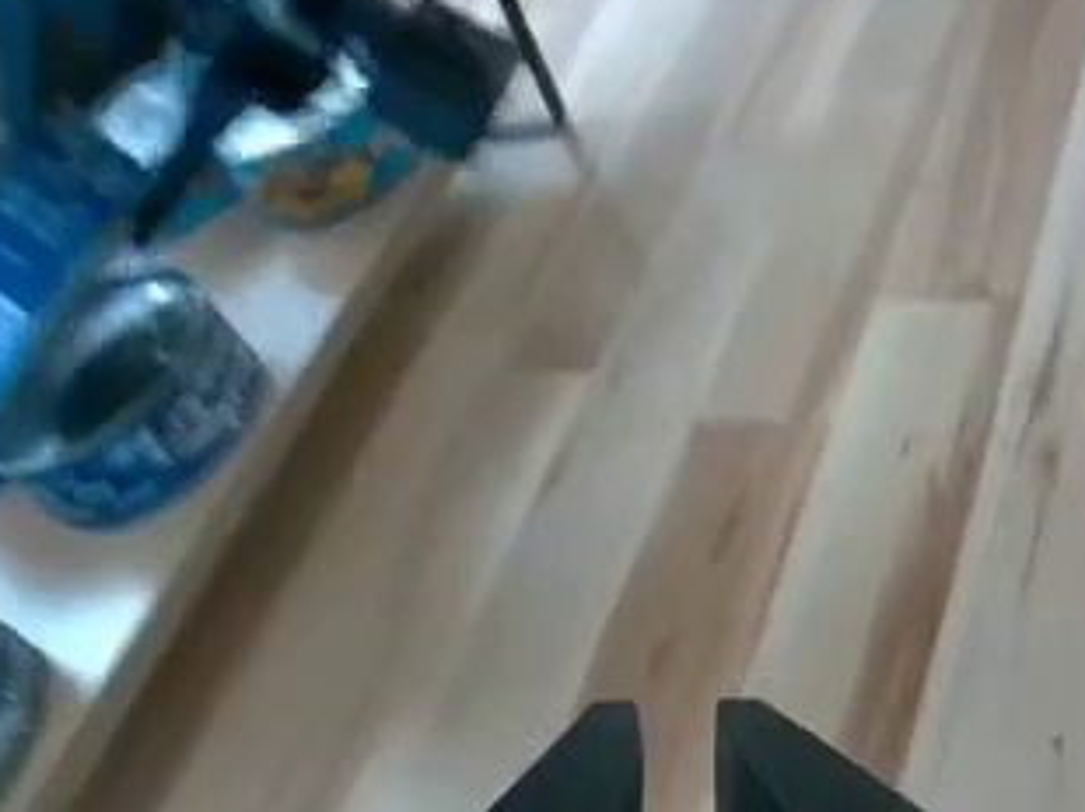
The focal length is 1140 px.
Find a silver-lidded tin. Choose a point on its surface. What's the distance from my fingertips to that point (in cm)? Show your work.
Where the fingertips would meet: pixel (690, 759), depth ≈ 11.0 cm
Silver-lidded tin: pixel (131, 425), depth ≈ 32.6 cm
Ahead = object depth - fingertip depth = 32.6 - 11.0 = 21.6 cm
Right of the fingertips ≈ -14.1 cm
Down from the fingertips ≈ -5.8 cm
Distance = √(ahead² + right² + down²) = √(21.6² + (-14.1)² + (-5.8)²) = 26.4 cm
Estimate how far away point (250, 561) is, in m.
0.389
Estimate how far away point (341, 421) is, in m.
0.417
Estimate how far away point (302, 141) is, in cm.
39.0
